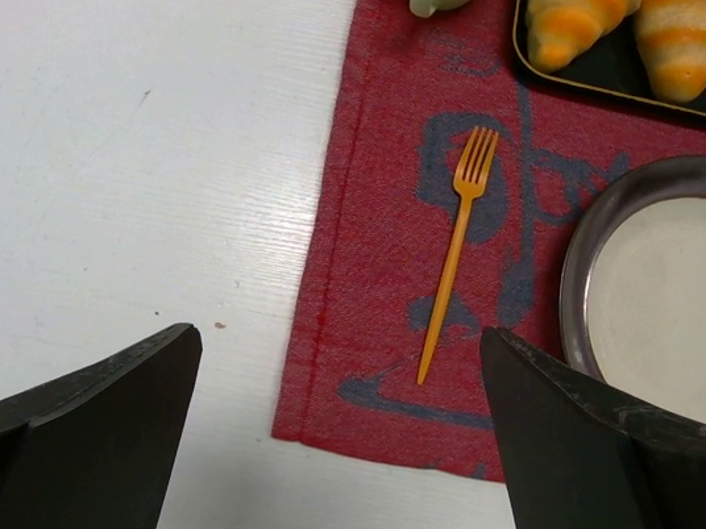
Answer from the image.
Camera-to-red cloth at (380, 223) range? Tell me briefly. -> About 35.2 cm from the camera.
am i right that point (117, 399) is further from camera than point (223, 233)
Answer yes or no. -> No.
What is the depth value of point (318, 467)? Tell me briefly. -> Its depth is about 33.3 cm.
